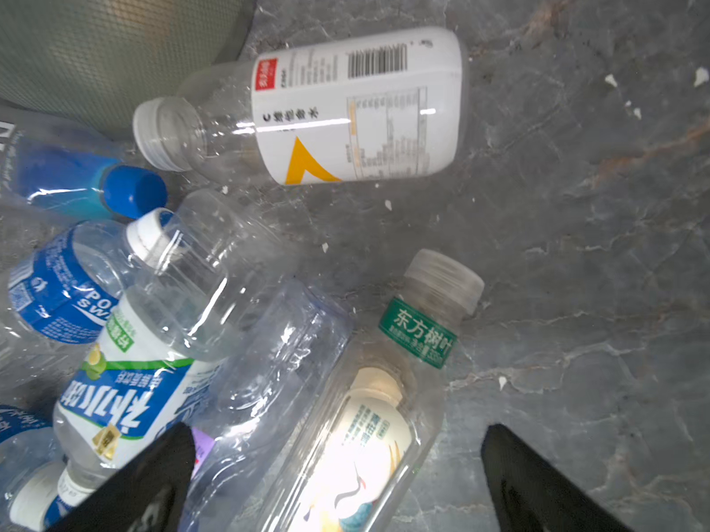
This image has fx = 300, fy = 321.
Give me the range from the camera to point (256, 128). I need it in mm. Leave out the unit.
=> 150
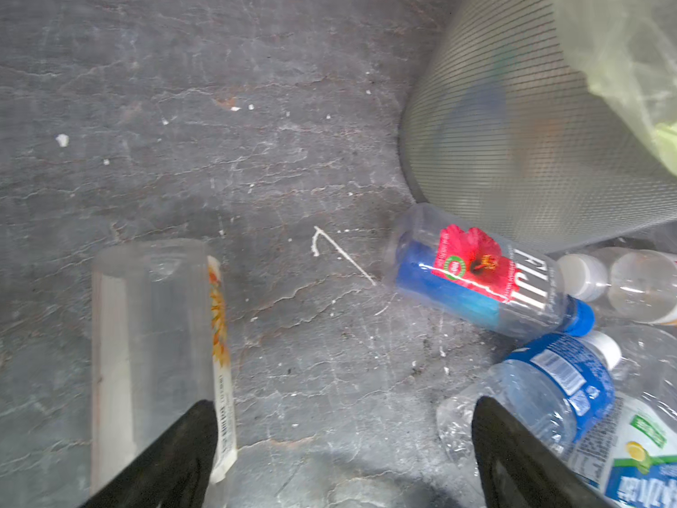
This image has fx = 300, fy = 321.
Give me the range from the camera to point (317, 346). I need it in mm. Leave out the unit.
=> 237
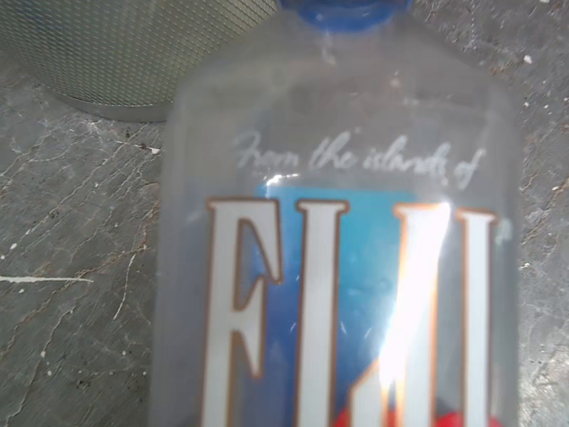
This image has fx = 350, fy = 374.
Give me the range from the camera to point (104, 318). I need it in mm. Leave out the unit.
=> 195
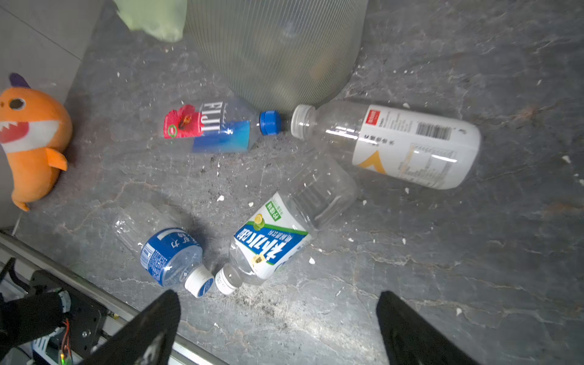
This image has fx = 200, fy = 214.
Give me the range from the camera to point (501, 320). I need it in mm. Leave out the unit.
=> 208
